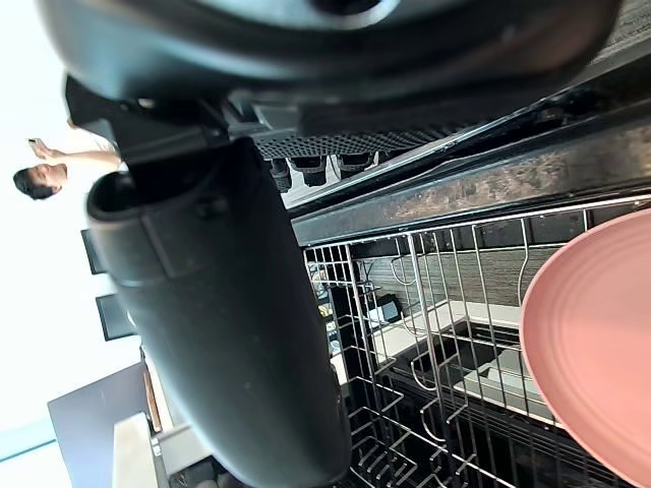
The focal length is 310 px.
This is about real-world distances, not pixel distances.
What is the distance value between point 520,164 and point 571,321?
0.145 metres

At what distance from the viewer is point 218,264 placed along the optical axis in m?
0.049

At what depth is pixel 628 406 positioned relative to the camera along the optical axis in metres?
0.230

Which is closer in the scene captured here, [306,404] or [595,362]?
[306,404]

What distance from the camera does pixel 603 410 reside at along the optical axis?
0.241m

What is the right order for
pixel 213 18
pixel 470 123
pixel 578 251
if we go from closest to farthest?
pixel 213 18 → pixel 470 123 → pixel 578 251

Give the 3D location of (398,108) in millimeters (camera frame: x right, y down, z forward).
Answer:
(10, -22, 48)

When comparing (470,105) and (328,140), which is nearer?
(470,105)

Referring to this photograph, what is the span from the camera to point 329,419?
69 mm

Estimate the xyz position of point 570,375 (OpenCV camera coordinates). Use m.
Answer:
(0.198, 0.106, 0.253)

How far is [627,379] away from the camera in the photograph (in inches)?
9.03

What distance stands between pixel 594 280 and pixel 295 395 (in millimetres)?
252

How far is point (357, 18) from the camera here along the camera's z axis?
0.124 ft

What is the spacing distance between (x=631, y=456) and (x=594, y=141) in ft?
0.769

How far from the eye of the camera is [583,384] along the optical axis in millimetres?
250

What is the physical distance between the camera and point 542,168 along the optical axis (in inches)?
7.18

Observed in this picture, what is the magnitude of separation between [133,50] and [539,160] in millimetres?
208

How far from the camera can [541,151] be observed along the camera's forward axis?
17.9cm

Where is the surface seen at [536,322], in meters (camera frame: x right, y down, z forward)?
(0.166, 0.061, 0.250)

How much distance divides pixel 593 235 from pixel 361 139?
0.194 meters

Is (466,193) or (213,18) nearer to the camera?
(213,18)

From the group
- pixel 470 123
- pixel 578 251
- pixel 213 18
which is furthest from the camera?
pixel 578 251

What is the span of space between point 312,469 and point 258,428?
18 millimetres
